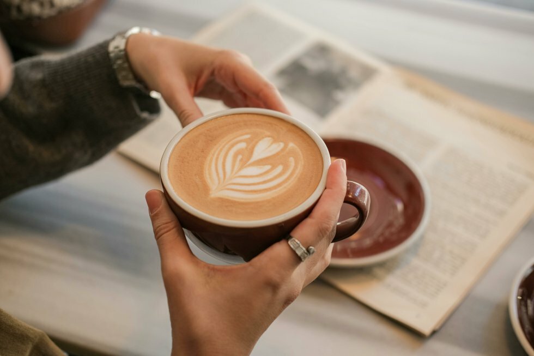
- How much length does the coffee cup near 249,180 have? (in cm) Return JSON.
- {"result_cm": 11.8}
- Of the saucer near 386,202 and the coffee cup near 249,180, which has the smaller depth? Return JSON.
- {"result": "coffee cup"}
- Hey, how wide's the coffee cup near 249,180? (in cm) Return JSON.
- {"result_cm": 8.3}
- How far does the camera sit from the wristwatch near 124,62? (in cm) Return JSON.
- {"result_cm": 49.5}
